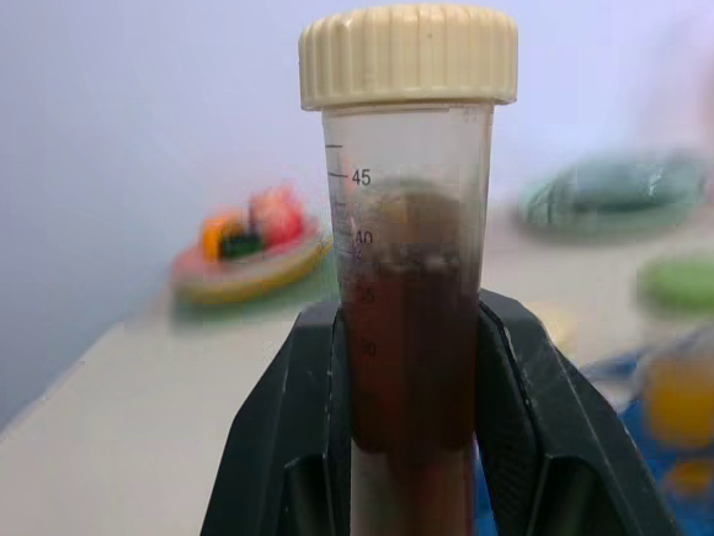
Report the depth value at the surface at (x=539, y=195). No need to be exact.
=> approximately 591 millimeters
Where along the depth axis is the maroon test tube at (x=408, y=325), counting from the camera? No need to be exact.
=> approximately 75 millimeters
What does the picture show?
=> A black gripper holds a capped tube with dark reddish-brown contents above a pale surface, with blurry colorful objects in the background.
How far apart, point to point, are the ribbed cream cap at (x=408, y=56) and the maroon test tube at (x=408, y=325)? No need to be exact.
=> approximately 38 millimeters
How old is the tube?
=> Can't tell from the photo.
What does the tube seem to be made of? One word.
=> Plastic
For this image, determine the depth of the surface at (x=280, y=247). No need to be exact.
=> approximately 584 millimeters
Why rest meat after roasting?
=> Resting helps the meat keep more of its juices when it is cut.
